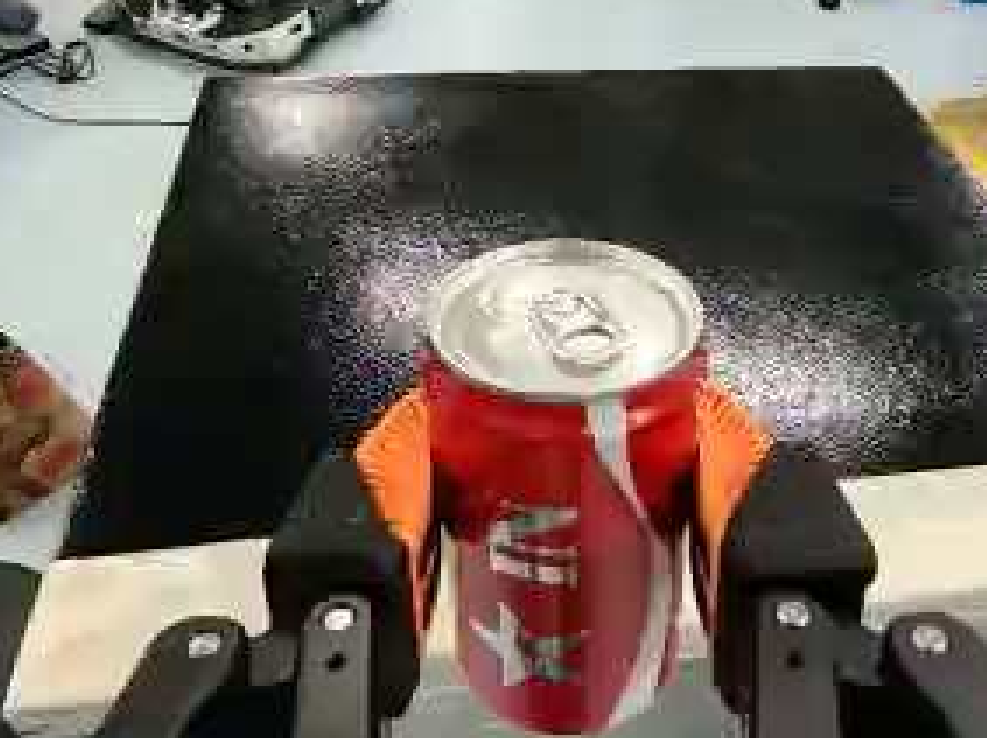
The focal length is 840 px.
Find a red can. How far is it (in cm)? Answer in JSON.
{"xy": [561, 533], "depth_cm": 15.9}
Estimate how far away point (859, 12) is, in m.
2.670
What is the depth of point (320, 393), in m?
0.344
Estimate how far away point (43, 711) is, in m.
0.247
